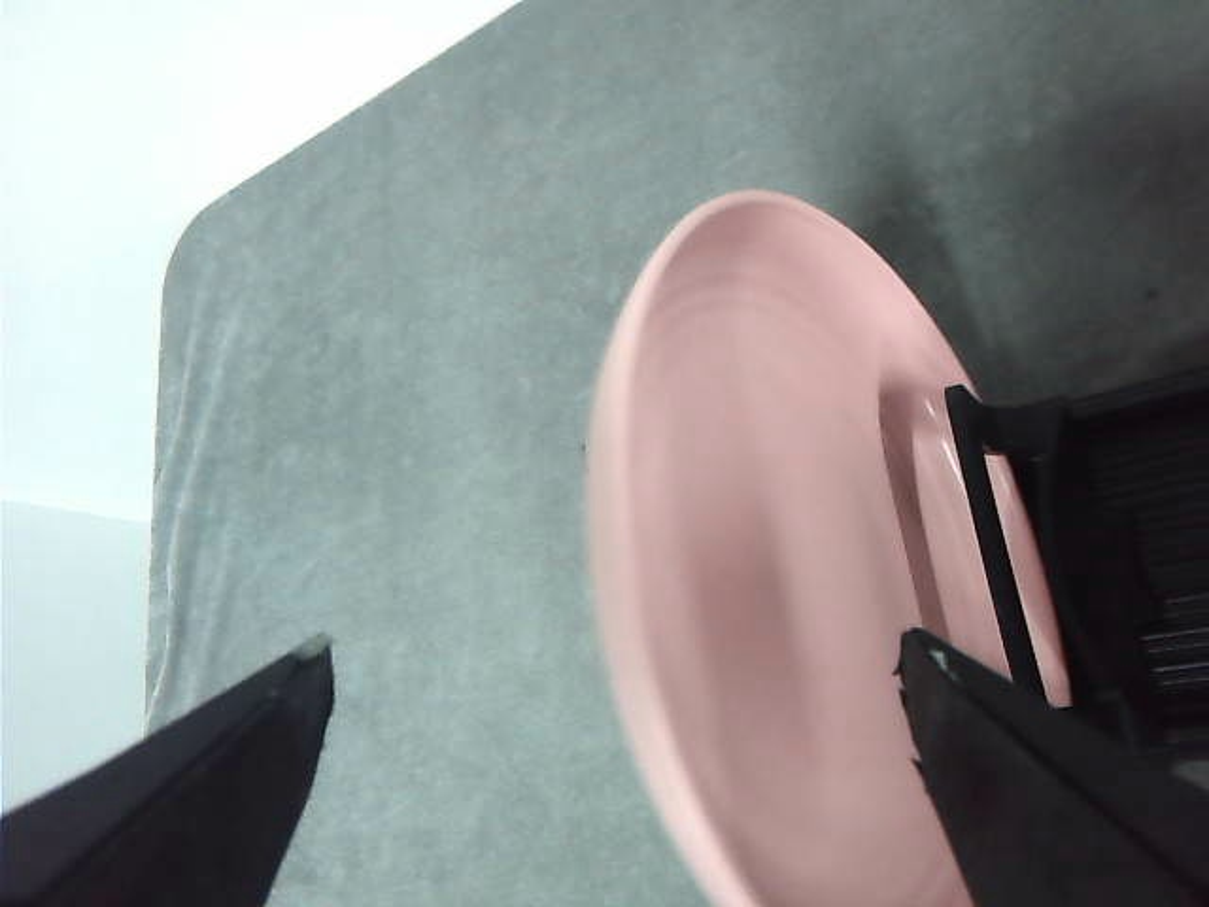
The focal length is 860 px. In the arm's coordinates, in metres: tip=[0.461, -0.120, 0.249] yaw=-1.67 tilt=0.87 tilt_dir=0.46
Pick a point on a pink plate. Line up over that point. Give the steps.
Pink plate: at (792, 607)
Where the gripper would land: (885, 708)
Gap right in the picture ~ -0.015 m
Gap up in the picture ~ 0.025 m
Picture right, in the arm's axes = (cos(yaw), sin(yaw)) = (cos(-1.67), sin(-1.67)) = (-0.099, -0.995)
Picture up, in the arm's axes = (-sin(yaw), cos(yaw)) = (0.995, -0.099)
Move = gap right * picture right + gap up * picture up = -0.015 * (-0.099, -0.995) + 0.025 * (0.995, -0.099) = (0.026, 0.012) m
Goal = tip + move = (0.461, -0.120) + (0.026, 0.012) = (0.487, -0.108) m
Distance to move = sqrt(0.026**2 + 0.012**2) = 0.029 m
Lined up before moving (within 0.02 m)? 0.029 >= 0.02, so no
